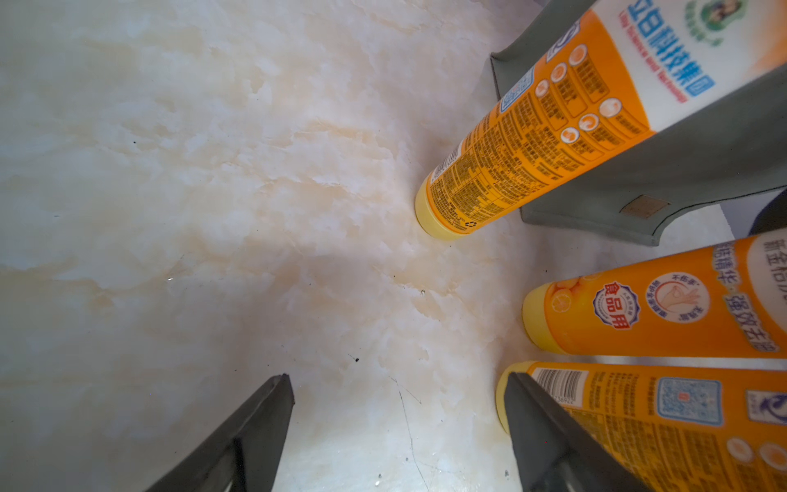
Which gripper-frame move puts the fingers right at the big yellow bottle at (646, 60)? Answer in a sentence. My fingers reach the big yellow bottle at (646, 60) once I move 8.1 centimeters right, 9.6 centimeters up and 4.1 centimeters forward.
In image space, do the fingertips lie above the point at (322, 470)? Yes.
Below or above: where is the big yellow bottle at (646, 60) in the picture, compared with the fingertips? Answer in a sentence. In the picture, the big yellow bottle at (646, 60) is above the fingertips.
